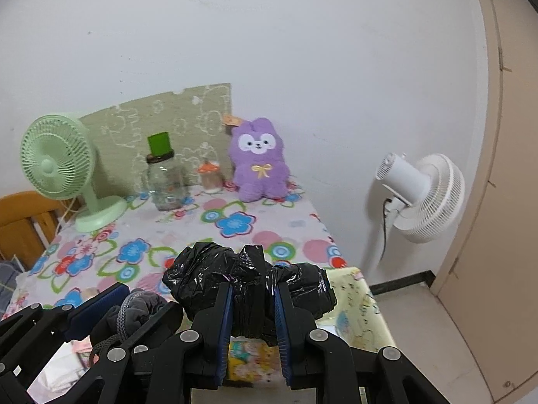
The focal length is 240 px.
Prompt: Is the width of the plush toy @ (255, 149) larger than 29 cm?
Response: No

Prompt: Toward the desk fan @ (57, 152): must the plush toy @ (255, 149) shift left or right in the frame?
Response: Left

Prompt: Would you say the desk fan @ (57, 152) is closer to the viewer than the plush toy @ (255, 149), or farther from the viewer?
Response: Closer

